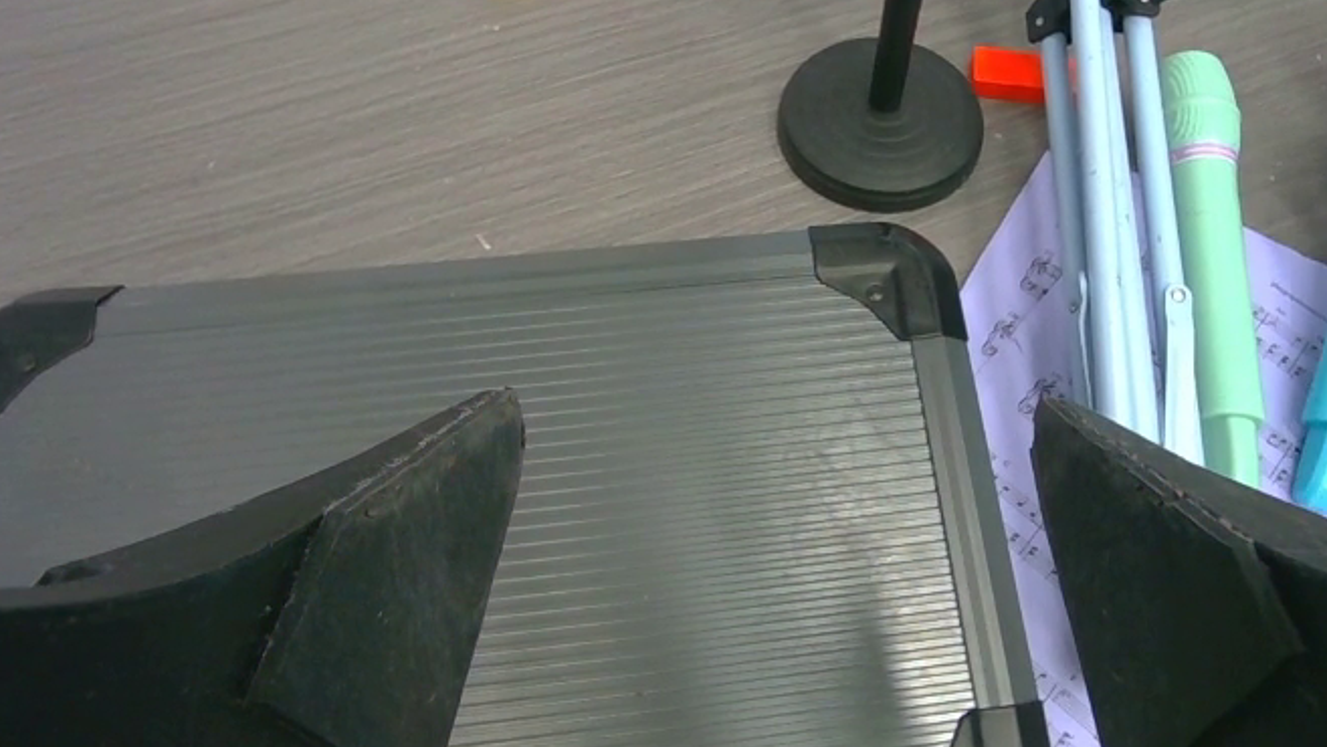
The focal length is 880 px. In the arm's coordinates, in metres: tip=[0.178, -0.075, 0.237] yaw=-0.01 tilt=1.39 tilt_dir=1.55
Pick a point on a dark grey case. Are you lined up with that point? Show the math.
Dark grey case: pixel (756, 620)
Spot straight below the gripper: (766, 568)
Error right in the image ≈ -0.003 m
Error up in the image ≈ -0.015 m
Image right, in the arm's axes = (cos(yaw), sin(yaw)) = (cos(-0.01), sin(-0.01)) = (1.000, -0.010)
Image up, in the arm's axes = (-sin(yaw), cos(yaw)) = (0.010, 1.000)
Move = error right × image right + error up × image up = -0.003 × (1.000, -0.010) + (-0.015) × (0.010, 1.000) = (-0.003, -0.015) m
Goal = tip + move = (0.178, -0.075) + (-0.003, -0.015) = (0.175, -0.090) m
Length of the move = √((-0.003)² + (-0.015)²) = 0.015 m
Lined up (within 0.02 m)? 0.015 < 0.02, so yes
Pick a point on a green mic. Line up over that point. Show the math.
Green mic: pixel (1202, 116)
Spot straight below the gripper: (766, 568)
Error right in the image ≈ 0.216 m
Error up in the image ≈ 0.231 m
Image right, in the arm's axes = (cos(yaw), sin(yaw)) = (cos(-0.01), sin(-0.01)) = (1.000, -0.010)
Image up, in the arm's axes = (-sin(yaw), cos(yaw)) = (0.010, 1.000)
Move = error right × image right + error up × image up = 0.216 × (1.000, -0.010) + 0.231 × (0.010, 1.000) = (0.218, 0.229) m
Goal = tip + move = (0.178, -0.075) + (0.218, 0.229) = (0.396, 0.154) m
Length of the move = √(0.218² + 0.229²) = 0.316 m
Lined up to begin with (within 0.02 m)? 0.316 ≥ 0.02, so no
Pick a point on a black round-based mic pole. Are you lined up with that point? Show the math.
Black round-based mic pole: pixel (881, 130)
Spot straight below the gripper: (766, 568)
Error right in the image ≈ 0.059 m
Error up in the image ≈ 0.237 m
Image right, in the arm's axes = (cos(yaw), sin(yaw)) = (cos(-0.01), sin(-0.01)) = (1.000, -0.010)
Image up, in the arm's axes = (-sin(yaw), cos(yaw)) = (0.010, 1.000)
Move = error right × image right + error up × image up = 0.059 × (1.000, -0.010) + 0.237 × (0.010, 1.000) = (0.061, 0.236) m
Goal = tip + move = (0.178, -0.075) + (0.061, 0.236) = (0.239, 0.161) m
Length of the move = √(0.061² + 0.236²) = 0.244 m
Lined up (within 0.02 m)? 0.244 ≥ 0.02, so no
